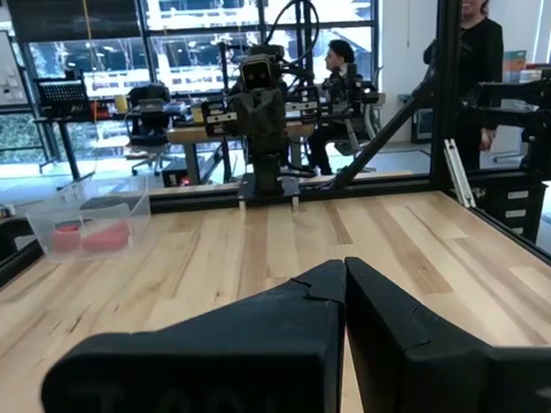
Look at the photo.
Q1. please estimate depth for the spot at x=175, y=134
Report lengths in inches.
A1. 78.9 in, roughly.

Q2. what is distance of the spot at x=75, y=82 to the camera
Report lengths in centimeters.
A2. Its depth is about 391.4 cm.

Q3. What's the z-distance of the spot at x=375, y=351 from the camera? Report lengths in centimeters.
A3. Somewhere near 7.1 cm.

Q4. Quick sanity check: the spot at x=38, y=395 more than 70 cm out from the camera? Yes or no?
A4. no

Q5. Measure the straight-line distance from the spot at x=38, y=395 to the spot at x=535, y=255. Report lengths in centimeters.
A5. Straight line: 58.4 cm.

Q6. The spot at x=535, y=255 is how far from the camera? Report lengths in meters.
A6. Around 0.476 m.

